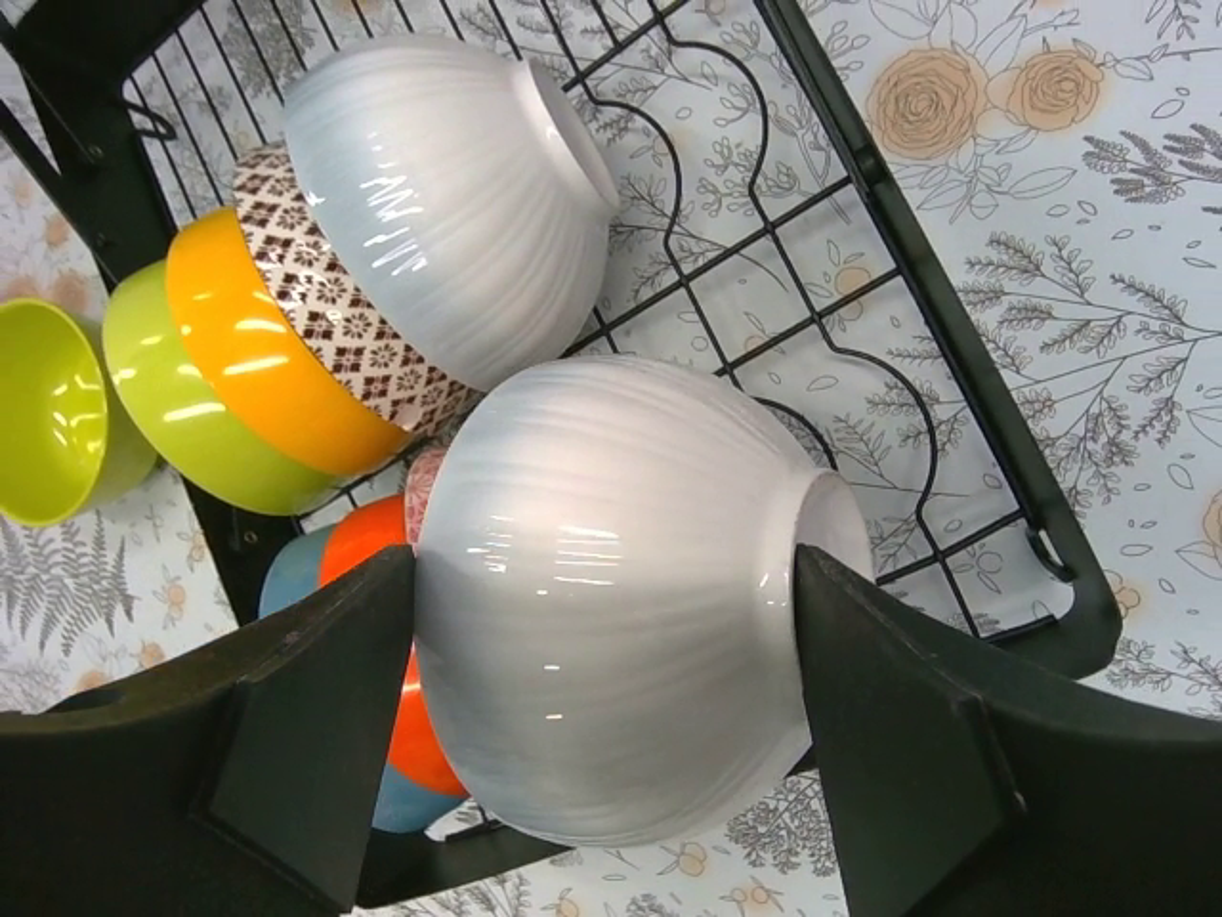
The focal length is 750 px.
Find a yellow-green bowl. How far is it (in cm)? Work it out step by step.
Location: (176, 409)
Opposite edges: (113, 297), (285, 514)
Size in pixels = sqrt((285 - 113)^2 + (514 - 297)^2) = 277 px
Physical size ≈ 9.5 cm
Depth = focal length * physical size / size in pixels = 750 * 9.5 / 277 = 25.7 cm
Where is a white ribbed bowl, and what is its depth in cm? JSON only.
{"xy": [621, 507], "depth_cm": 13.7}
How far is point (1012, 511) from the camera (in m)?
0.26
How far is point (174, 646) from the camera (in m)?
0.41
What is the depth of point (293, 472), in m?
0.27
